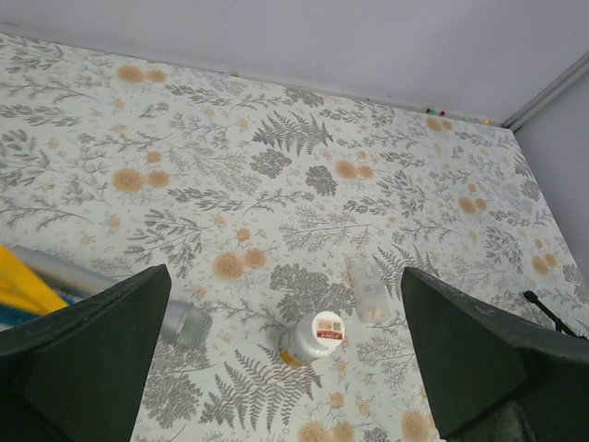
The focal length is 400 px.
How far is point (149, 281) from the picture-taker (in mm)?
127

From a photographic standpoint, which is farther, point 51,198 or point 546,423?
point 51,198

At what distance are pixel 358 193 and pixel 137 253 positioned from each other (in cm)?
37.2

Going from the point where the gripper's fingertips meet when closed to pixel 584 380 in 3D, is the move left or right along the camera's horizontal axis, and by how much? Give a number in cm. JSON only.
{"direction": "right", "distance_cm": 4.7}

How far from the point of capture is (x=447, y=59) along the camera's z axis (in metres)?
0.776

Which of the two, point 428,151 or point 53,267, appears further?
point 428,151

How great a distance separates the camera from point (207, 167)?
0.599 meters

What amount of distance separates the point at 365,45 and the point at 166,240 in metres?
0.495

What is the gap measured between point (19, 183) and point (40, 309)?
0.676 feet

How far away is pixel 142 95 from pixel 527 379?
0.656 m

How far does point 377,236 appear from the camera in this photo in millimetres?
655

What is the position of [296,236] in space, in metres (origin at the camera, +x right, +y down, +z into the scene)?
(0.003, 0.023, 0.597)

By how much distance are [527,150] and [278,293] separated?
77.7 centimetres

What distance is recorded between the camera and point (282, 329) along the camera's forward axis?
51.9 centimetres

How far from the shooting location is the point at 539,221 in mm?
837

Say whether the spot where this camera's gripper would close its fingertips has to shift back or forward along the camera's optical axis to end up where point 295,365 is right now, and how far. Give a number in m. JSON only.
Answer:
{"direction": "forward", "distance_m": 0.338}

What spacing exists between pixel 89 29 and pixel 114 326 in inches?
25.88

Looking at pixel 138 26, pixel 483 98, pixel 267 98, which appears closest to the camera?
pixel 138 26

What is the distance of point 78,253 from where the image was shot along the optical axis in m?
0.471

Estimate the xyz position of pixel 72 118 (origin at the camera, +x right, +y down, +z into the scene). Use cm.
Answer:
(-31.5, -14.6, 55.5)

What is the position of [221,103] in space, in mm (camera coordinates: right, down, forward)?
(-124, -199, 671)

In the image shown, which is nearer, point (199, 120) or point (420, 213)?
point (199, 120)

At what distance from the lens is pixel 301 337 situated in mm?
432

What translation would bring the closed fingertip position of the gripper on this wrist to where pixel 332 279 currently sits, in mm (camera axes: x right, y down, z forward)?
(60, 66, 434)

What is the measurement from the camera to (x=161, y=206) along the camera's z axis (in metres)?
0.541

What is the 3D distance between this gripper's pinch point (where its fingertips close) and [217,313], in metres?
0.373

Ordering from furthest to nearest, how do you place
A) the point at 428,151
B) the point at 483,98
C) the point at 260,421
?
the point at 483,98
the point at 428,151
the point at 260,421
